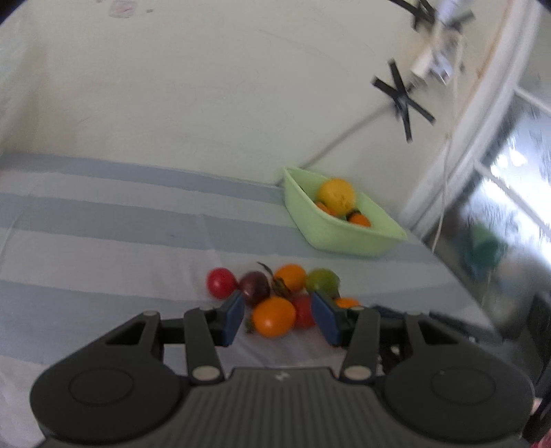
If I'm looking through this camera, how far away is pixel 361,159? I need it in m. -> About 0.499 metres
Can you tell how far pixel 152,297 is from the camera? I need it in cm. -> About 17.2 centimetres
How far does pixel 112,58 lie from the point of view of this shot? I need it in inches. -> About 8.3 inches
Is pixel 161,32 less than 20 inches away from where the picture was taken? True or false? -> True
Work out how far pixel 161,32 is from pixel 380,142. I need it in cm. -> About 45.0 centimetres
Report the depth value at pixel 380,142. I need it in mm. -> About 486 millimetres
